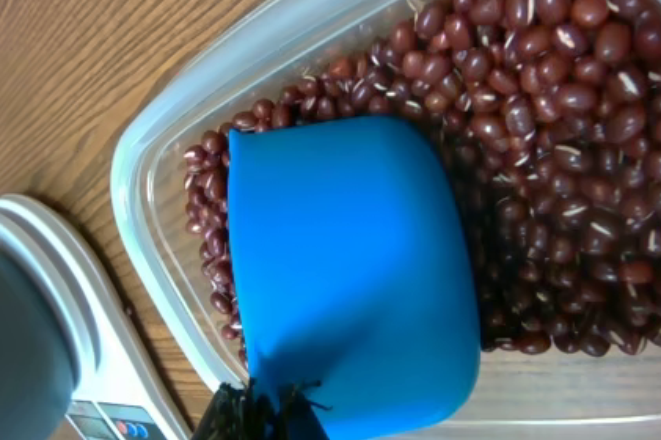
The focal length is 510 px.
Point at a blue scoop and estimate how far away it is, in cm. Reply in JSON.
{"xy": [354, 282], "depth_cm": 10.7}
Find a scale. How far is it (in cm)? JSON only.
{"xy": [124, 415], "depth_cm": 35.8}
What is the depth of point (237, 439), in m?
0.071
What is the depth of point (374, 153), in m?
0.117
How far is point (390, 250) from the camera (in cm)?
10.8
